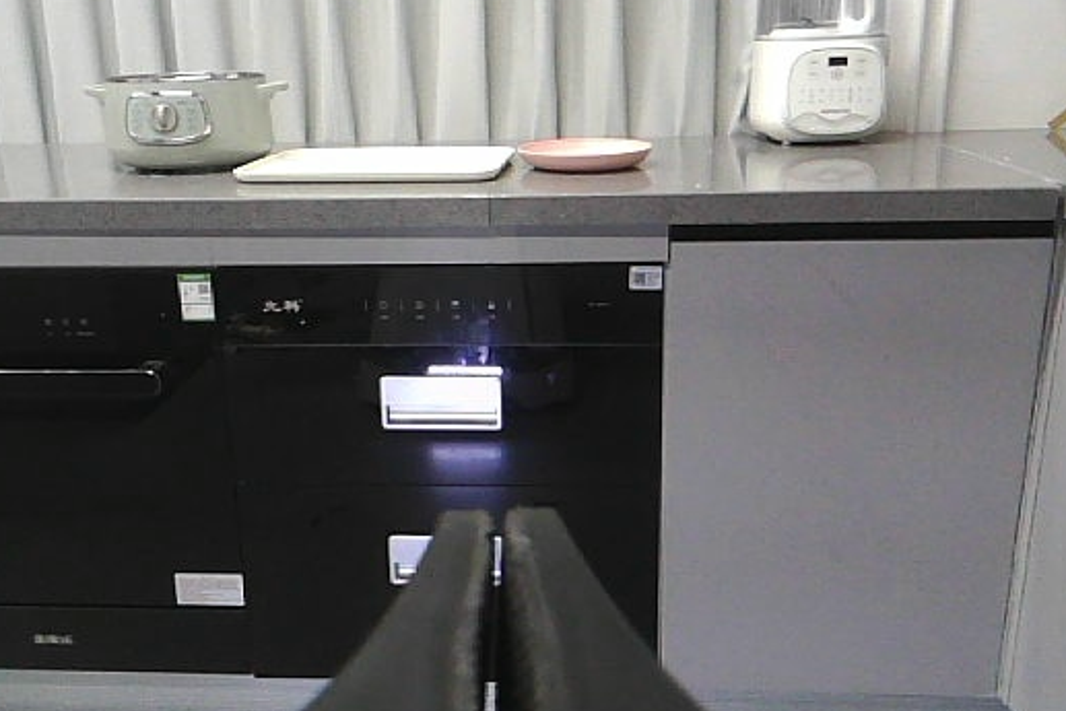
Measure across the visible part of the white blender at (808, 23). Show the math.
True span ≈ 21.9 cm
Edges: (757, 23), (885, 23)
Apparent span = 885 - 757 = 128 px
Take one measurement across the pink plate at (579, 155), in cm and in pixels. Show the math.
True span ≈ 18.5 cm
Edges: (518, 155), (648, 155)
Apparent span = 648 - 518 = 130 px
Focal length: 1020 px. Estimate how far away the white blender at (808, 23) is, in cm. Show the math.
Depth = focal length × true span / apparent span = 1020 × 21.9 / 128 = 174.5 cm
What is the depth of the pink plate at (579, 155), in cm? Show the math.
Depth = focal length × true span / apparent span = 1020 × 18.5 / 130 = 145.2 cm
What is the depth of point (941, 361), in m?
1.304
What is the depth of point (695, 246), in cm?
128.5
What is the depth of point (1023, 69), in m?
1.783
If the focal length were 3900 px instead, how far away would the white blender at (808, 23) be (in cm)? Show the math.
Depth = focal length × true span / apparent span = 3900 × 21.9 / 128 = 667.3 cm
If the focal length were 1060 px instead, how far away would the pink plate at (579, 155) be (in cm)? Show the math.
Depth = focal length × true span / apparent span = 1060 × 18.5 / 130 = 150.8 cm
